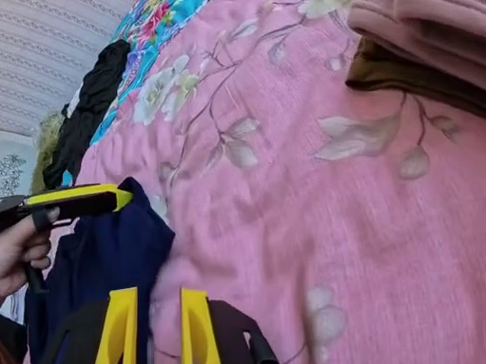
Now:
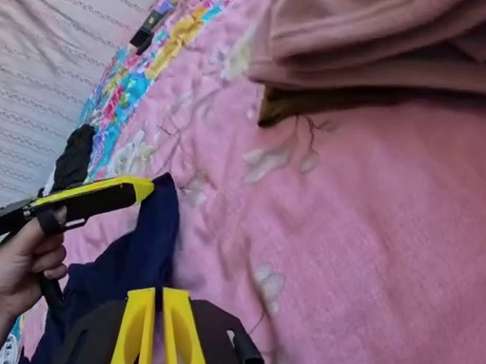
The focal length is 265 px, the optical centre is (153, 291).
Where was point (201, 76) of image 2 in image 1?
[271, 5]
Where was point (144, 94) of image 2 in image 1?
[193, 14]
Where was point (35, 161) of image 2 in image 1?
[63, 74]
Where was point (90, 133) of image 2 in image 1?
[125, 50]
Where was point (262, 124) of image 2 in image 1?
[351, 84]
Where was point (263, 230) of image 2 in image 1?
[333, 237]
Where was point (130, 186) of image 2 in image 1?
moved
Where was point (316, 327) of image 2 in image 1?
out of view
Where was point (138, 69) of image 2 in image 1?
out of view
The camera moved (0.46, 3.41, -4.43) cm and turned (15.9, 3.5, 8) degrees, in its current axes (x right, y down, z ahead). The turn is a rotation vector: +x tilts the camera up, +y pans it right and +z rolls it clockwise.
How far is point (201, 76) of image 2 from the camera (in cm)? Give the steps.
Same point in image 1: (271, 5)
Lens distortion: too large to triangulate
Depth ≈ 26.6 cm
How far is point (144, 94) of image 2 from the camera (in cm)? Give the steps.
Same point in image 1: (193, 14)
Lens distortion: too large to triangulate
Depth ≈ 45.4 cm
